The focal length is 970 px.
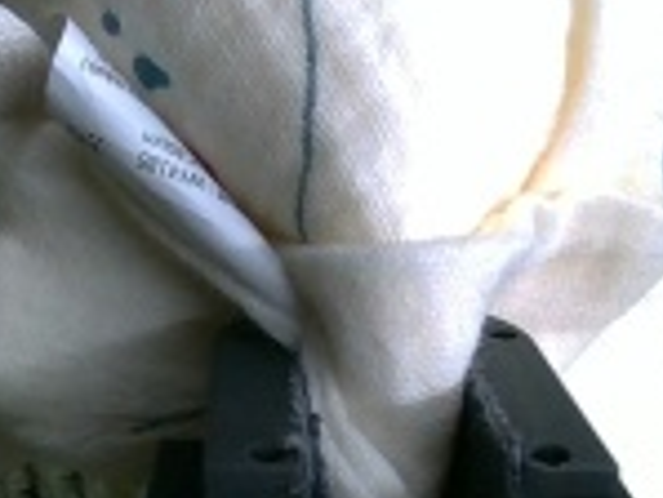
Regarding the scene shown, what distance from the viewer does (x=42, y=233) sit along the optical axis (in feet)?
0.32

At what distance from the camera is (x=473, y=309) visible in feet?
0.30

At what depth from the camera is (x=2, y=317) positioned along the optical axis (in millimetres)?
97

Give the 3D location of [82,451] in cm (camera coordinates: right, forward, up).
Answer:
(-2.9, 10.8, -2.3)

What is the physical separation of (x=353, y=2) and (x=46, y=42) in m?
0.03

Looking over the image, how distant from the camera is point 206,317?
0.10 m

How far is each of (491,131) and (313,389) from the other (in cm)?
3.0

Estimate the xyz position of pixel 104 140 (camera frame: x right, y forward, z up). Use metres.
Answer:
(-0.021, 0.088, 0.010)

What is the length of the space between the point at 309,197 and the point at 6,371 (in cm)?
3.7

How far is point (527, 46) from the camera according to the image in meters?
0.10

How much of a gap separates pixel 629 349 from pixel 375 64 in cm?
6.5

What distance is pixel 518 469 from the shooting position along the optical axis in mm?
76

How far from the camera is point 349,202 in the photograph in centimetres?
8.8

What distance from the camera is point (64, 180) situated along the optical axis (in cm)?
9.7

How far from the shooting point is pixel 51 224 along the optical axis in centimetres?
9.7

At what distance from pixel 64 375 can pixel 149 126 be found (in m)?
0.03

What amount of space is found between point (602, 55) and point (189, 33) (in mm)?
41

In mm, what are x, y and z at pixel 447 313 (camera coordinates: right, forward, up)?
(10, 89, -6)
